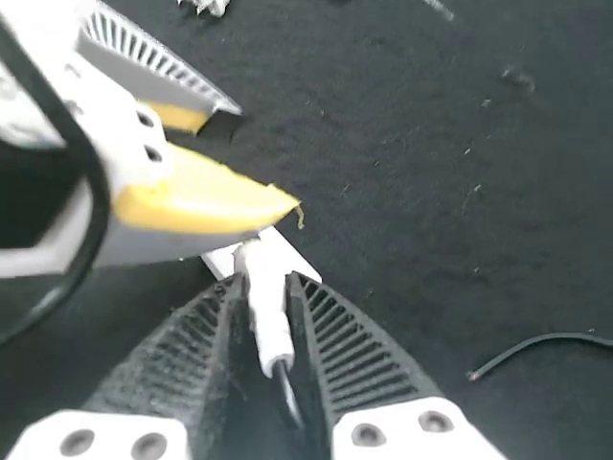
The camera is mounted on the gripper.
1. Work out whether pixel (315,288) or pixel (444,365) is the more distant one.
Pixel (444,365)
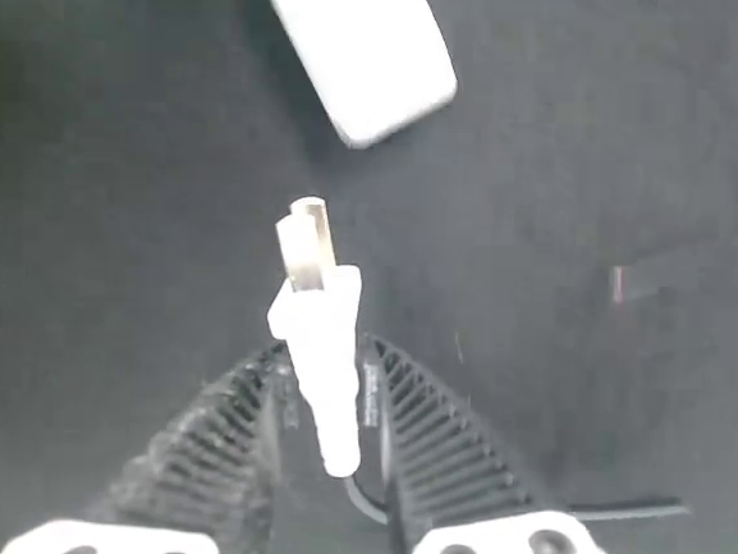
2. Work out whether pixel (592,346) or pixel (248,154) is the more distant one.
Pixel (592,346)
